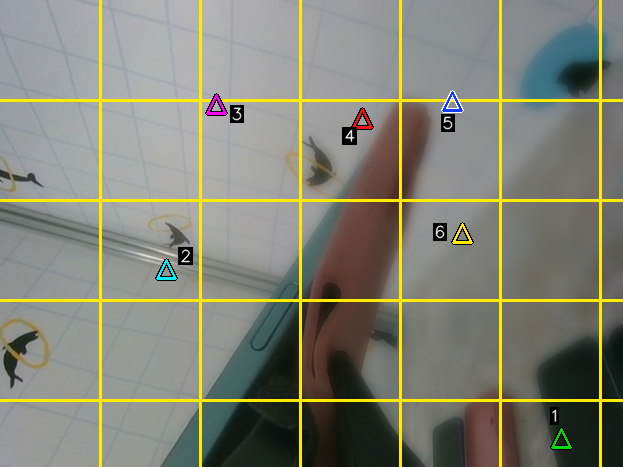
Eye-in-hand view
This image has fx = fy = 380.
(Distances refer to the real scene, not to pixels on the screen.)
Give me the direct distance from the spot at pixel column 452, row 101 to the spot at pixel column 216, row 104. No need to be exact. 12 inches
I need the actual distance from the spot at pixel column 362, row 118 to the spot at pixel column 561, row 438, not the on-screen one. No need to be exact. 15 inches
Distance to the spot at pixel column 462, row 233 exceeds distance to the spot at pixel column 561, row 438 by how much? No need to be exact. 12 inches
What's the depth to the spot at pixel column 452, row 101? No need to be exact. 17 inches
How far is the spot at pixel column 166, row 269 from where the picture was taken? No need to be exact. 32 inches
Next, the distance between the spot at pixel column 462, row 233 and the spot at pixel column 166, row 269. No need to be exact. 23 inches
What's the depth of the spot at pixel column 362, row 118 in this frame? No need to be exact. 19 inches
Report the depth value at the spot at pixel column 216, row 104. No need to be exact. 20 inches
